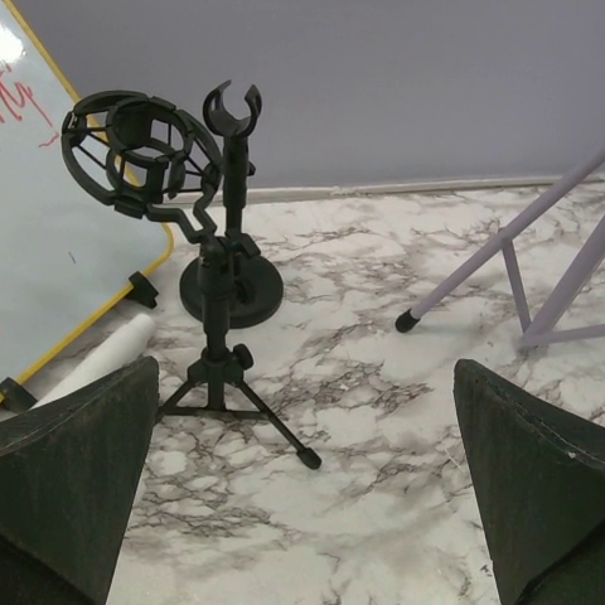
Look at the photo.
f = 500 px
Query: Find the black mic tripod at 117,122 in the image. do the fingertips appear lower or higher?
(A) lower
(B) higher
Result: A
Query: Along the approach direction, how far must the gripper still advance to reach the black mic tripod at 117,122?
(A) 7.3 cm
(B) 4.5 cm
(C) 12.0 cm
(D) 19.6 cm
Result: D
